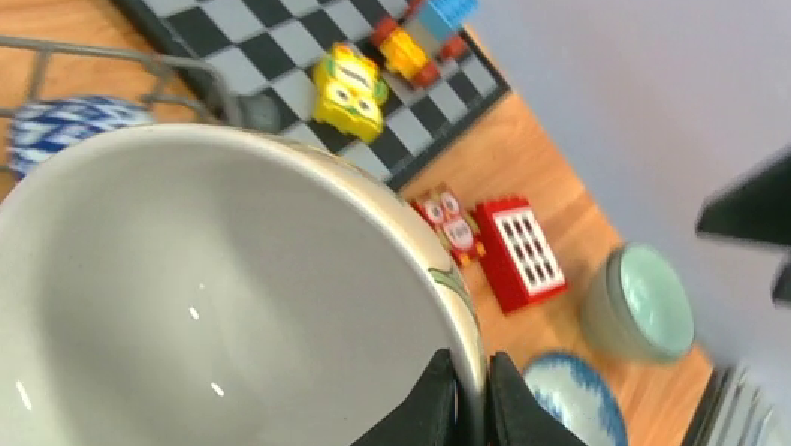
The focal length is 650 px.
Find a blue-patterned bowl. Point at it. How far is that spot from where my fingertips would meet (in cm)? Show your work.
Where the fingertips would meet: pixel (471, 361), depth ≈ 14.9 cm
Blue-patterned bowl: pixel (567, 385), depth ≈ 52.7 cm
Forward = object depth - fingertip depth = 52.7 - 14.9 = 37.8 cm
Right of the fingertips ≈ 7.6 cm
Down from the fingertips ≈ 6.7 cm
Total distance = sqrt(forward^2 + right^2 + down^2) = sqrt(37.8^2 + 7.6^2 + 6.7^2) = 39.1 cm
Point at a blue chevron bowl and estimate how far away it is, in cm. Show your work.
Position in the image: (56, 123)
Edges: (9, 147), (120, 99)
Apparent size = sqrt((120 - 9)^2 + (147 - 99)^2) = 121 px
Physical size ≈ 5.8 cm
Distance from the camera = focal length * physical size / apparent size = 650 * 5.8 / 121 = 31.2 cm
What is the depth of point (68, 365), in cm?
15.9
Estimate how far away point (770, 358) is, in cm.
77.5
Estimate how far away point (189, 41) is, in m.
0.442
